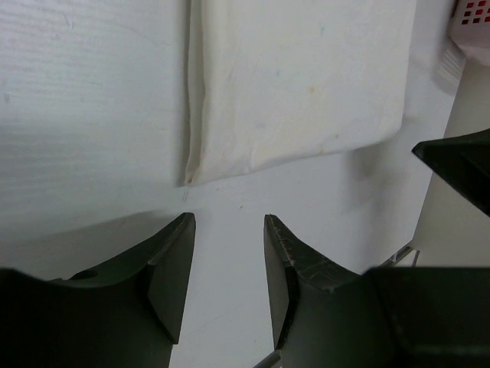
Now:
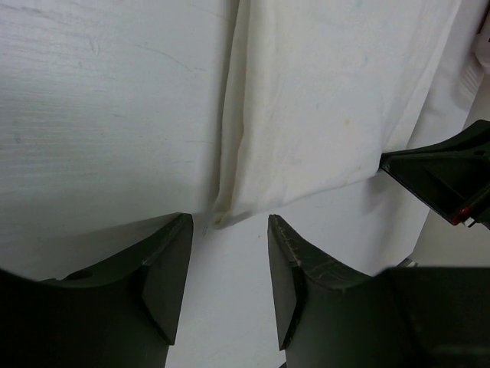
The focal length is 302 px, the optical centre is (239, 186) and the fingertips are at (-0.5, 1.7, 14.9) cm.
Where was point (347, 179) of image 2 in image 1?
[324, 148]
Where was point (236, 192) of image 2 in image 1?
[203, 150]
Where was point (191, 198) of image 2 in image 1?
[168, 163]
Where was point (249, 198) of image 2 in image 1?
[216, 155]
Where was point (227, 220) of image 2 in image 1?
[198, 176]
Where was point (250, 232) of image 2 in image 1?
[233, 202]
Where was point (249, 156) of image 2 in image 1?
[212, 113]
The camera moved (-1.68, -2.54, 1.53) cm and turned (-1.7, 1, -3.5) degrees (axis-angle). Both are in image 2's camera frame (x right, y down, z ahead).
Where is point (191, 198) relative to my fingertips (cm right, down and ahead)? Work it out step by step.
Match in image 1: (168, 163)
Lens distortion: small
Without the rotation = (168, 163) rotated by (1.7, -1, 3.5) degrees = (164, 149)
Disparity in y = 149 - 198 = -49 px
Pixels from centre = 149 - 186 = -37 px
Depth = (focal length * move down - pixels from centre * move ahead) / disparity = (302 * (-2.54) - (-37) * 1.53) / (-49) = (-767.08 - (-56.61)) / (-49) = -710.47 / (-49) = 14.5 cm
Right of the camera = (x - centre x) * depth / focal length = (191 - 239) * 14.5 / 302 = -2.3 cm
Down from the camera = (y - centre y) * depth / focal length = (198 - 186) * 14.5 / 302 = 0.6 cm
Offset = (right, down, depth) - fingertips = (-2.3, 0.6, 14.5) - (-0.5, 1.7, 14.9) = (-1.8, -1.1, -0.4) cm
Between the fingers? maybe
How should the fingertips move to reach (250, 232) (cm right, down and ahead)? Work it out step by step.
Match in image 1: (233, 202)
Lens distortion: small
Without the rotation = (233, 202) rotated by (1.7, -1, 3.5) degrees = (227, 192)
Disparity in y = 192 - 232 = -40 px
Pixels from centre = 192 - 186 = 6 px
Depth = (focal length * move down - pixels from centre * move ahead) / disparity = (302 * (-2.54) - 6 * 1.53) / (-40) = (-767.08 - 9.18) / (-40) = -776.26 / (-40) = 19.4 cm
Right of the camera = (x - centre x) * depth / focal length = (250 - 239) * 19.4 / 302 = 0.7 cm
Down from the camera = (y - centre y) * depth / focal length = (232 - 186) * 19.4 / 302 = 3.0 cm
Offset = (right, down, depth) - fingertips = (0.7, 3.0, 19.4) - (-0.5, 1.7, 14.9) = (1.2, 1.3, 4.5) cm
Between the fingers? no
